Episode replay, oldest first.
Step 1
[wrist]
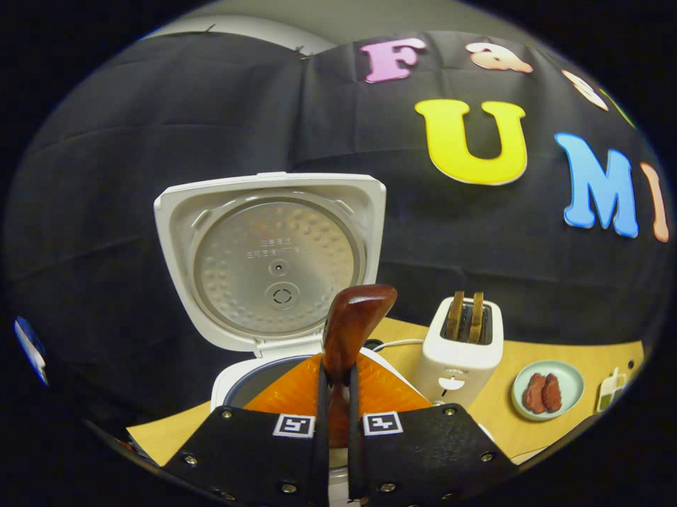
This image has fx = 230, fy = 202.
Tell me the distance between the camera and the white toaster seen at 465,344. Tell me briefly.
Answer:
It's about 10.6 inches away.
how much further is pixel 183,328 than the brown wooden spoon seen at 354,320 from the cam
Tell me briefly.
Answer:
The gap is 22.5 inches.
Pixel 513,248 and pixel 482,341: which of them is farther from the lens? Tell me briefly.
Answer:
I think pixel 513,248.
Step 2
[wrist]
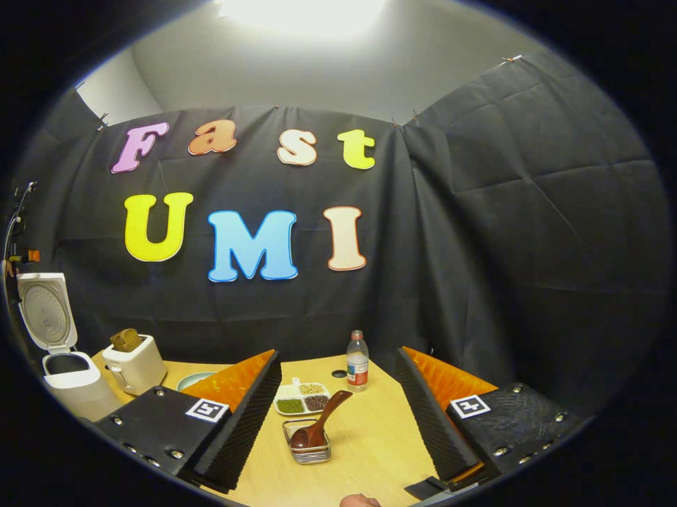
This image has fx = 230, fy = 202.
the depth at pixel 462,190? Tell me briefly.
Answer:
31.3 inches, roughly.
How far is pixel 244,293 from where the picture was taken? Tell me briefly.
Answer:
31.5 inches from the camera.
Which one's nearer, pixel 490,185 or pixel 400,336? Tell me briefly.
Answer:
Pixel 490,185, by the look of it.
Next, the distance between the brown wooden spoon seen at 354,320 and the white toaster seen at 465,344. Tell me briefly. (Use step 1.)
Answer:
It comes to 11.0 inches.
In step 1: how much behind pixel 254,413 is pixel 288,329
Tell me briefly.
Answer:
9.5 inches more distance.
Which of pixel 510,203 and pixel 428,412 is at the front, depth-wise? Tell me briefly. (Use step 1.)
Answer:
That would be pixel 428,412.
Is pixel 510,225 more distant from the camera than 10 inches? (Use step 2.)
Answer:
Yep
